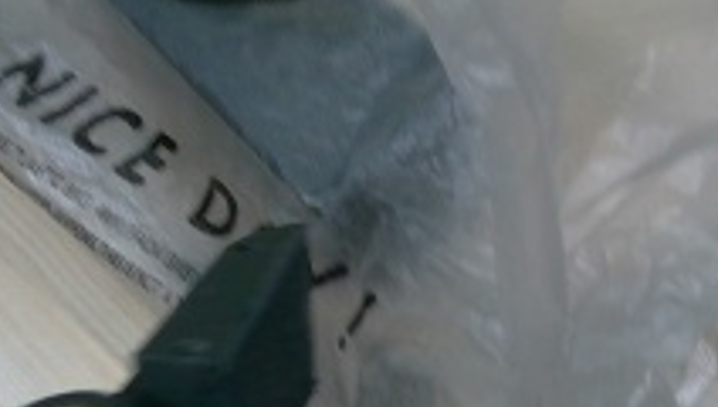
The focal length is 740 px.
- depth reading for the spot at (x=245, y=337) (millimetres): 73
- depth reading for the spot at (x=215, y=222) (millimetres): 173
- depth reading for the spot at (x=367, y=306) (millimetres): 174
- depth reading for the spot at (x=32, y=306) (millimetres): 210
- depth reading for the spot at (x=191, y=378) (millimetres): 67
